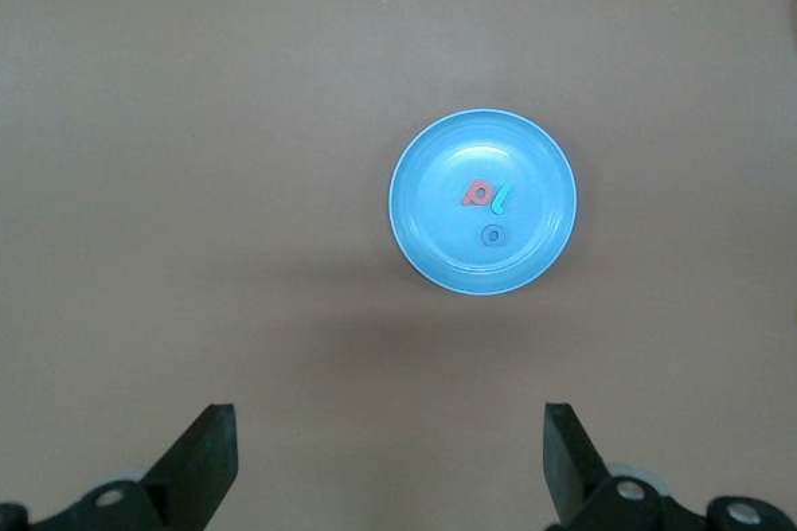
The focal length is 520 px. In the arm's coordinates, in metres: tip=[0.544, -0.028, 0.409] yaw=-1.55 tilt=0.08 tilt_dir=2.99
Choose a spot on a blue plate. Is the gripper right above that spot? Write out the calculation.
Blue plate: pixel (481, 202)
Where the gripper would land: (420, 213)
Gap right in the picture ≈ 0.066 m
Gap up in the picture ≈ 0.011 m
Picture right, in the arm's axes = (cos(yaw), sin(yaw)) = (cos(-1.55), sin(-1.55)) = (0.021, -1.000)
Picture up, in the arm's axes = (-sin(yaw), cos(yaw)) = (1.000, 0.021)
Move = gap right × picture right + gap up × picture up = 0.066 × (0.021, -1.000) + 0.011 × (1.000, 0.021) = (0.012, -0.066) m
Target = tip + move = (0.544, -0.028) + (0.012, -0.066) = (0.556, -0.094) m
Length of the move = √(0.012² + (-0.066)²) = 0.067 m
Lined up (within 0.02 m)? 0.067 ≥ 0.02, so no
